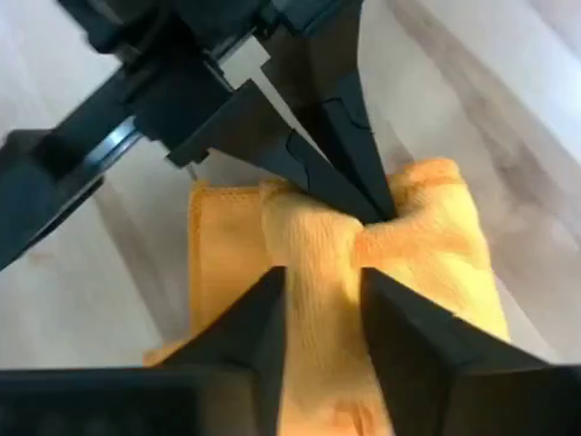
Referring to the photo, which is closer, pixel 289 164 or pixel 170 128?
pixel 170 128

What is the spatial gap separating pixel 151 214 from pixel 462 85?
0.152 m

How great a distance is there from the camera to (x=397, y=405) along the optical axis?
8.2 cm

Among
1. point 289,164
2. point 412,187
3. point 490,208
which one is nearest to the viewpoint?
point 289,164

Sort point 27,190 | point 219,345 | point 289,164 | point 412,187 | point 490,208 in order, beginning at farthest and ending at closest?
1. point 490,208
2. point 412,187
3. point 289,164
4. point 27,190
5. point 219,345

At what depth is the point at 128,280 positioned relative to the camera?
0.561ft

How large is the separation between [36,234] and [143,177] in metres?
0.085

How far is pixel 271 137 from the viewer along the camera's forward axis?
114 millimetres

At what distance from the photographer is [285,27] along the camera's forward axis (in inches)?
4.07

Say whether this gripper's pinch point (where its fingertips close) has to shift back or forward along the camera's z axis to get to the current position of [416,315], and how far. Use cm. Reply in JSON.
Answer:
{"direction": "back", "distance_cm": 3.5}

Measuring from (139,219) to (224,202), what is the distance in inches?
1.86

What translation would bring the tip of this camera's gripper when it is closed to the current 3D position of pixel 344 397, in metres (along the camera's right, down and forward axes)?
(0.003, 0.034, 0.005)

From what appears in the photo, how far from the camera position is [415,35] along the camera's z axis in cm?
18.3

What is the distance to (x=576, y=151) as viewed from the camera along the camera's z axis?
166 millimetres

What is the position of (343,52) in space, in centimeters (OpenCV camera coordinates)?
(1.5, -4.6, 11.0)

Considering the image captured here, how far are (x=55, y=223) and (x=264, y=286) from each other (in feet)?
0.205

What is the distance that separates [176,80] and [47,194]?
0.041m

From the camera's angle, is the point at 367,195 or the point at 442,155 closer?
the point at 367,195

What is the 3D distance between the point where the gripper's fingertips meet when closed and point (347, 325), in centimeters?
1.4

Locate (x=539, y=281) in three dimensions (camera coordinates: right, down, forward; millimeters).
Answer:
(101, 26, 158)

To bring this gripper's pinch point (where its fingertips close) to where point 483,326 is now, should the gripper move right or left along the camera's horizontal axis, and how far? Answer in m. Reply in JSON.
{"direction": "right", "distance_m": 0.047}

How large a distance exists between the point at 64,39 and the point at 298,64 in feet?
0.489

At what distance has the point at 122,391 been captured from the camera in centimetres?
3.4

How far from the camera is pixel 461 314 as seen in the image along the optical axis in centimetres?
11.9

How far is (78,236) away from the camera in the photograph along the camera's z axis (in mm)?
177

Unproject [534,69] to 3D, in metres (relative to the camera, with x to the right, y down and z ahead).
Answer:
(0.111, -0.067, 0.175)

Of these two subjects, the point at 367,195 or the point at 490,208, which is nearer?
the point at 367,195
